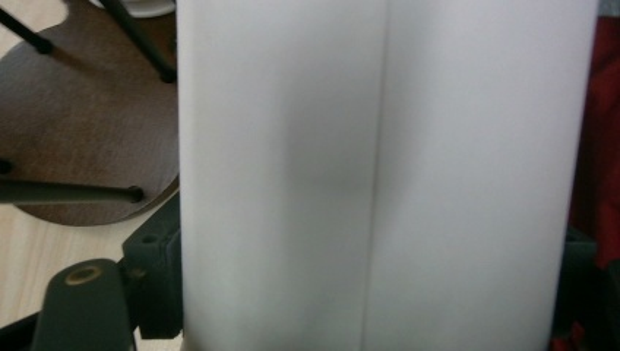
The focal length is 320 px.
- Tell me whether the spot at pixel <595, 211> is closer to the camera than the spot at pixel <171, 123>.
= no
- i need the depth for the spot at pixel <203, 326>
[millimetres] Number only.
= 58
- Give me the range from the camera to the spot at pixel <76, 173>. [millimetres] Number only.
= 158
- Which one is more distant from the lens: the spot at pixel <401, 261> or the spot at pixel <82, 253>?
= spot at pixel <82, 253>
